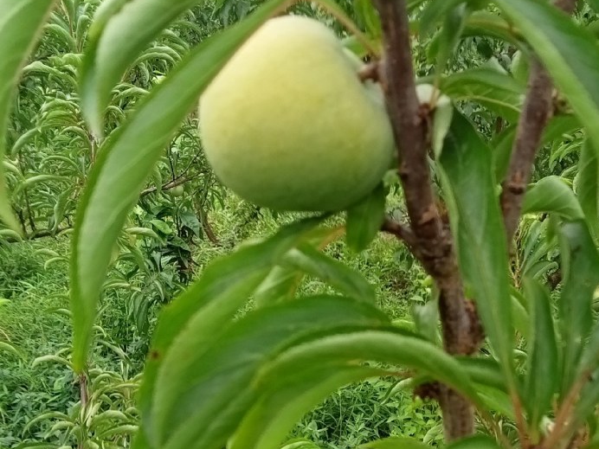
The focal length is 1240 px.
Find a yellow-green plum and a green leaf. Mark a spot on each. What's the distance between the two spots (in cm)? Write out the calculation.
Yellow-green plum: pixel (295, 121), depth ≈ 32.1 cm
Green leaf: pixel (137, 168), depth ≈ 31.0 cm
Difference across the image ≈ 4.1 cm
Depth difference = 32.1 - 31.0 = 1.1 cm
Total distance = √(difference across the image² + depth difference²) = √(4.1² + 1.1²) = 4.2 cm
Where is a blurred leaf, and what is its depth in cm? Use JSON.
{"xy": [592, 110], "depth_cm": 28.2}
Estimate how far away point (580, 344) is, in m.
0.396
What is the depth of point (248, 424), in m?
0.340
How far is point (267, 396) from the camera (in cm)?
33.7
